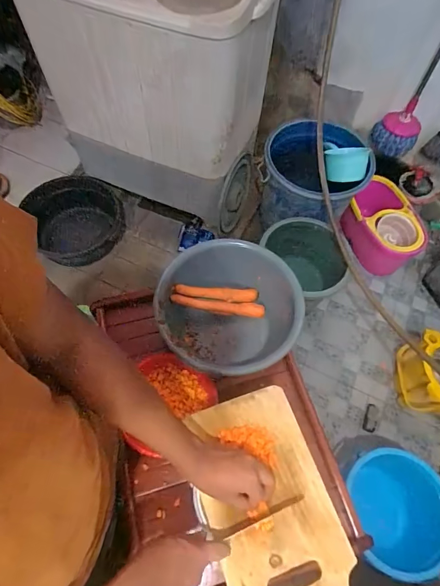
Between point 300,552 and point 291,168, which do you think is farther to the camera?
point 291,168

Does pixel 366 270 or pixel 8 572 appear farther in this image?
pixel 366 270

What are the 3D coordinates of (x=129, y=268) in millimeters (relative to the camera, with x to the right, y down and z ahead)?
(-425, -114, 1728)

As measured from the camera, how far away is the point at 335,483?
2.453ft

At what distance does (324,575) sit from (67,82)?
148.6 centimetres

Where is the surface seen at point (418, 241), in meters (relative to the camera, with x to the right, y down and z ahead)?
(0.814, -0.212, 1.507)

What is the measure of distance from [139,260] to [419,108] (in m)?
1.417

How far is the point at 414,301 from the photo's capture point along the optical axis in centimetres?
164.2

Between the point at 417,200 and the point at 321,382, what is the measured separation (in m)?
1.029

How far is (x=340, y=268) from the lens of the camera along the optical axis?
1327 millimetres

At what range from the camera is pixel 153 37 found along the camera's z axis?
0.906m

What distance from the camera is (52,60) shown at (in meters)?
1.180

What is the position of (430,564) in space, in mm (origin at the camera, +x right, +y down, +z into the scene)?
(536, 692, 933)

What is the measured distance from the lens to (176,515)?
696 millimetres

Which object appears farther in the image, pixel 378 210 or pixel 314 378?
pixel 378 210

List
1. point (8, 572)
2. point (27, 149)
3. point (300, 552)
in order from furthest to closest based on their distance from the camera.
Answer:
point (27, 149) → point (300, 552) → point (8, 572)

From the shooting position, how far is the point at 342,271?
4.342 feet

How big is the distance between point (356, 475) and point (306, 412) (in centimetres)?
49.3

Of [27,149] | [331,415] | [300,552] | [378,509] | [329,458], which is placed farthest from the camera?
[27,149]

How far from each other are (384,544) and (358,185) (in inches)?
46.33

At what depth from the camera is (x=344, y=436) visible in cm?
134.6

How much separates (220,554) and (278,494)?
115 mm

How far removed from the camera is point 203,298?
841 millimetres
